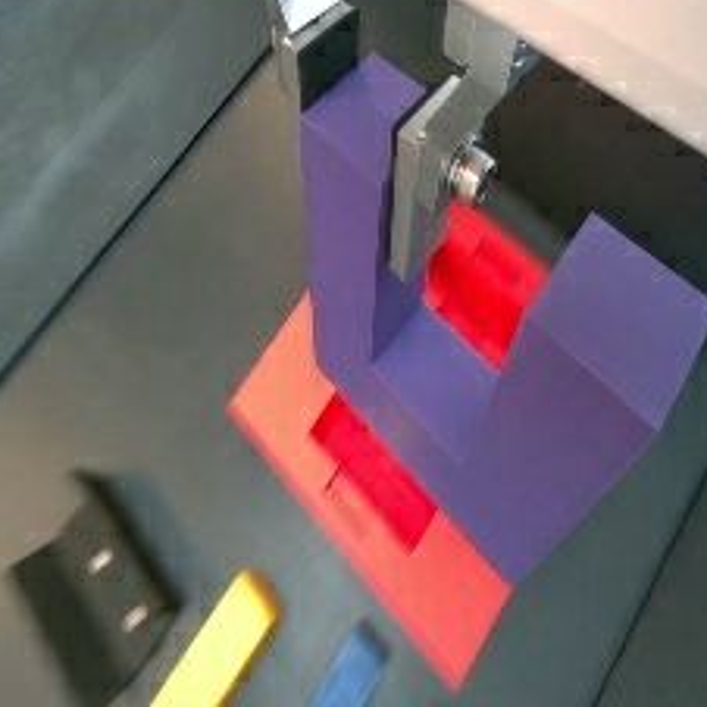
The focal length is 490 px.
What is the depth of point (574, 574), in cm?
38.3
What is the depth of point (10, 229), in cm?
48.3
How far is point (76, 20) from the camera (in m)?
0.487
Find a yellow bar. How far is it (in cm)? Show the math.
Position in the image: (242, 620)
Edge pixels: (199, 637), (246, 668)
Apparent span = √((246 - 199)² + (668 - 637)²) = 56 px
Physical span ≈ 4.0 cm
Distance from the camera = focal length · physical span / apparent span = 490 · 4.0 / 56 = 35.0 cm
